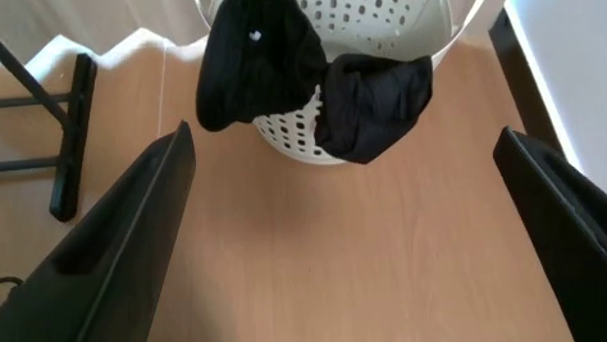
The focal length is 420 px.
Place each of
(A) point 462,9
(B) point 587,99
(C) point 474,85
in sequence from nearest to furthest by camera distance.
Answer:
(A) point 462,9
(B) point 587,99
(C) point 474,85

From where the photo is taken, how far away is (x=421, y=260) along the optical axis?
804 mm

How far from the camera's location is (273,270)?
31.40 inches

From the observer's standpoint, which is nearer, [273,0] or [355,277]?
[273,0]

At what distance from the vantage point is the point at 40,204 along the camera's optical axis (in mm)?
856

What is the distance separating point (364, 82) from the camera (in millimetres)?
576

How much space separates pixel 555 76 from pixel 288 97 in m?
0.605

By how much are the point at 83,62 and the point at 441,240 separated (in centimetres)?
88.9

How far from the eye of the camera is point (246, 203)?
855mm

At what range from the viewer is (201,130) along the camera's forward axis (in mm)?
927

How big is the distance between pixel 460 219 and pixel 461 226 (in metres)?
0.014

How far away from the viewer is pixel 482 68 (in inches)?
39.75

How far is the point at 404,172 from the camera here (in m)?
0.885

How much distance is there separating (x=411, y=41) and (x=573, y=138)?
0.367 m

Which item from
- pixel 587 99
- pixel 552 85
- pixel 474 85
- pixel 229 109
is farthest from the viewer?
pixel 474 85

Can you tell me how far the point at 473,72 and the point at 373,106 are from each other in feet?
1.815

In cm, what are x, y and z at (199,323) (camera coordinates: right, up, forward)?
(-18.6, -27.2, 75.8)

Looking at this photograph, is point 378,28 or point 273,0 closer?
point 273,0

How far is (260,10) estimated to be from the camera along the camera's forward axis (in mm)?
578

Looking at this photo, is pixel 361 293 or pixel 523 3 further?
pixel 523 3

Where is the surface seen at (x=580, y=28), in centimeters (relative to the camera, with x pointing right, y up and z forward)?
(51.3, 26.3, 74.6)

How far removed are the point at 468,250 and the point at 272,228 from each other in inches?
15.25

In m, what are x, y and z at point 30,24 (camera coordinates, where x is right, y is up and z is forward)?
(-0.605, 0.324, 0.929)
